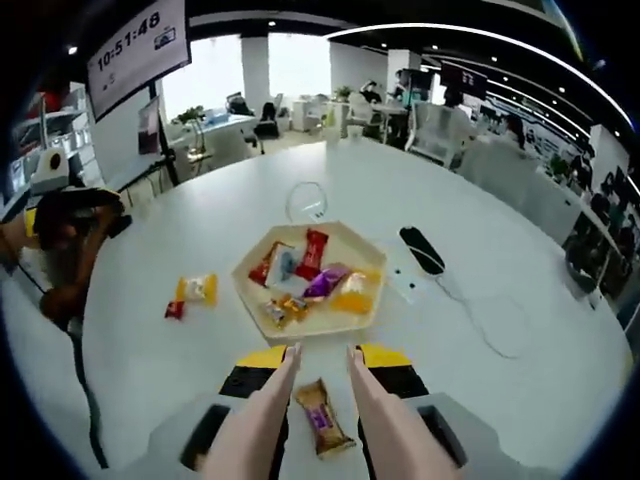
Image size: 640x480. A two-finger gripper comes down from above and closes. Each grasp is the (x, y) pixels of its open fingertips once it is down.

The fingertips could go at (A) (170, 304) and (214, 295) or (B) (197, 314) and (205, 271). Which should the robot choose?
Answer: B

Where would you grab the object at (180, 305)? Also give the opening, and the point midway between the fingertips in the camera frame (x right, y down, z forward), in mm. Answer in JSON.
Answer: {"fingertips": [[192, 315], [195, 272]], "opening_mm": 85, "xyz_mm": [-202, 69, 279]}

